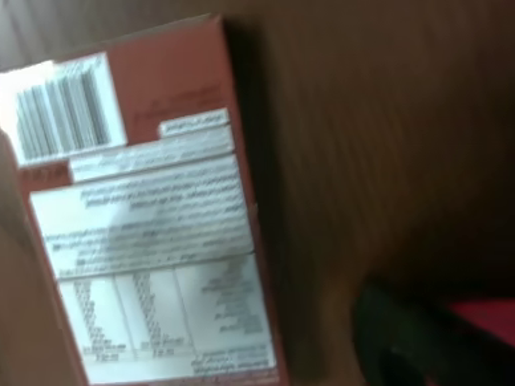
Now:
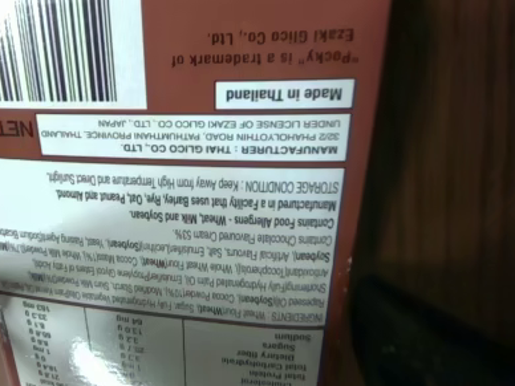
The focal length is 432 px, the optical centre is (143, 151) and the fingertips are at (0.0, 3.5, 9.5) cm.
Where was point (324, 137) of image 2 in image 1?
[221, 139]
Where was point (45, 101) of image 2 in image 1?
[73, 150]
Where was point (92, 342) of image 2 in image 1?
[121, 300]
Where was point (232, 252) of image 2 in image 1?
[191, 216]
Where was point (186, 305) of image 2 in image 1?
[173, 257]
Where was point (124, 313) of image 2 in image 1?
[137, 273]
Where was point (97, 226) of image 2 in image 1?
[113, 218]
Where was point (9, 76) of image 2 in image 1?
[51, 141]
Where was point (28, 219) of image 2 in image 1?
[71, 224]
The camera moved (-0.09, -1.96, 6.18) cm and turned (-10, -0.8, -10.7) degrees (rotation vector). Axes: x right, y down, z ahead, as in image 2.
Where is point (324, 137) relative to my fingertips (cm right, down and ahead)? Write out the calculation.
Same point in image 1: (221, 139)
Lens distortion: small
With the camera's turn undone = (221, 139) rotated by (10, 0.8, 10.7) degrees = (237, 78)
Parallax in x = 237 - 324 = -87 px
Pixels from centre = 237 - 143 = 94 px
Depth = (focal length × move right - pixels from centre × move ahead) / parallax = (432 × (-0.09) - 94 × 6.18) / (-87) = (-38.88 - 580.92) / (-87) = -619.8 / (-87) = 7.1 cm
Right of the camera = (x - centre x) × depth / focal length = (324 - 143) × 7.1 / 432 = 3.0 cm
Down from the camera = (y - centre y) × depth / focal length = (137 - 151) × 7.1 / 432 = -0.2 cm
From the fingertips = (right, down, depth) - fingertips = (3.0, -0.2, 7.1) - (0.0, 3.5, 9.5) = (3.0, -3.7, -2.4) cm
Between the fingers? no
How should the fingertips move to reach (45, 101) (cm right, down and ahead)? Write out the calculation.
Same point in image 1: (73, 150)
Lens distortion: small
With the camera's turn undone = (73, 150) rotated by (10, 0.8, 10.7) degrees = (86, 62)
Parallax in x = 86 - 45 = 41 px
Pixels from centre = 86 - 143 = -57 px
Depth = (focal length × move right - pixels from centre × move ahead) / parallax = (432 × (-0.09) - (-57) × 6.18) / 41 = (-38.88 - (-352.26)) / 41 = 313.38 / 41 = 7.6 cm
Right of the camera = (x - centre x) × depth / focal length = (45 - 143) × 7.6 / 432 = -1.7 cm
Down from the camera = (y - centre y) × depth / focal length = (101 - 151) × 7.6 / 432 = -0.9 cm
From the fingertips = (right, down, depth) - fingertips = (-1.7, -0.9, 7.6) - (0.0, 3.5, 9.5) = (-1.7, -4.4, -1.9) cm
Between the fingers? no
